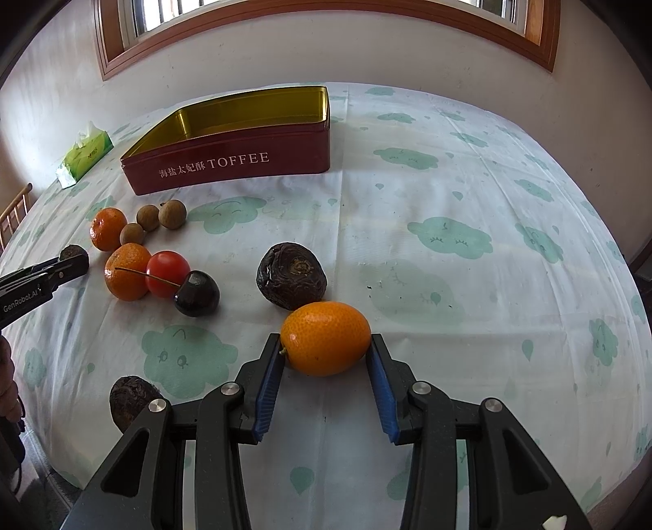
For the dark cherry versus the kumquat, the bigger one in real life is the kumquat.
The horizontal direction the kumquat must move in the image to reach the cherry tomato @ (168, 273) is left.
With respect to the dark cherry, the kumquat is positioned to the right in the frame.
